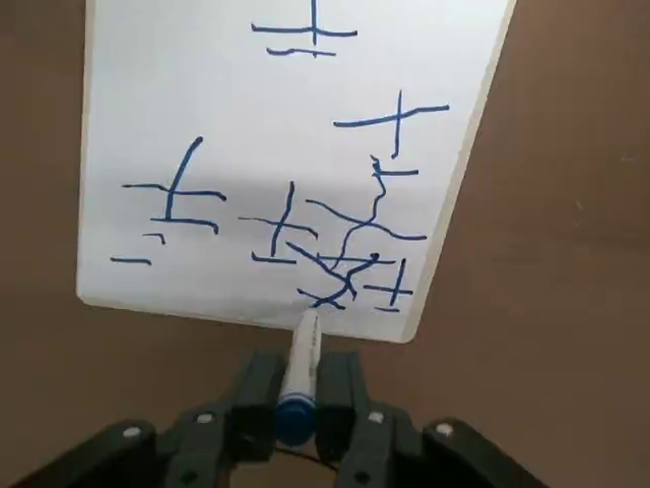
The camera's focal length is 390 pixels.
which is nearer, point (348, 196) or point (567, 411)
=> point (348, 196)
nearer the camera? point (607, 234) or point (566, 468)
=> point (607, 234)
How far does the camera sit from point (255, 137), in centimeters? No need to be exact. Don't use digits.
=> twenty-three centimetres
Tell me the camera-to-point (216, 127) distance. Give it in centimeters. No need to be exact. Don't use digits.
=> twenty-two centimetres
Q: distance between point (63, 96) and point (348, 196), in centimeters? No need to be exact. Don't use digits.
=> seventeen centimetres
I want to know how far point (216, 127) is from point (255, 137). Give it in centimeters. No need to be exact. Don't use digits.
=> two centimetres
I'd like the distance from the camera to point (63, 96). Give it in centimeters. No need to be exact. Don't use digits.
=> twenty-one centimetres
